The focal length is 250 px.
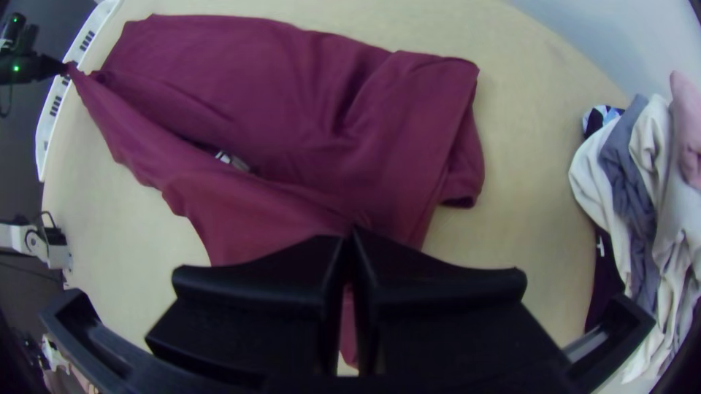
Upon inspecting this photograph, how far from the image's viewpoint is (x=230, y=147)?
0.679 ft

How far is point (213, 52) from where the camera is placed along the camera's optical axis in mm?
225

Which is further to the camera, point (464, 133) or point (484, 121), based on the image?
point (484, 121)

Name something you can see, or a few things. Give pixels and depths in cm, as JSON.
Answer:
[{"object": "shirt", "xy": [255, 95], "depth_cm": 20.7}]

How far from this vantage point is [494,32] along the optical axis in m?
0.223

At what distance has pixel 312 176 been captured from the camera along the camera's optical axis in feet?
0.634

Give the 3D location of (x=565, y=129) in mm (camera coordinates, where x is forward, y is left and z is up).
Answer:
(199, -236, 42)

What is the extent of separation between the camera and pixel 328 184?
189mm

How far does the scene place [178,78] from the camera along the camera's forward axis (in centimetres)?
22.6

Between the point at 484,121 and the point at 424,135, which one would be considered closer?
the point at 424,135

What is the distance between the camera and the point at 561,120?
201 millimetres

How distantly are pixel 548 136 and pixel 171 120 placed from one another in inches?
15.88

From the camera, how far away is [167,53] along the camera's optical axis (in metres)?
0.237

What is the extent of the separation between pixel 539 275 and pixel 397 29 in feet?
0.945

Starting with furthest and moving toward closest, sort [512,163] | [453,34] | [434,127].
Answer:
[453,34] → [512,163] → [434,127]

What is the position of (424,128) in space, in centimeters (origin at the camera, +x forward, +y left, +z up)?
(17.6, -5.3, 2.9)

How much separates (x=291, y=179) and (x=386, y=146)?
8.0 centimetres

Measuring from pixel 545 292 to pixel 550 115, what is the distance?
18.6cm
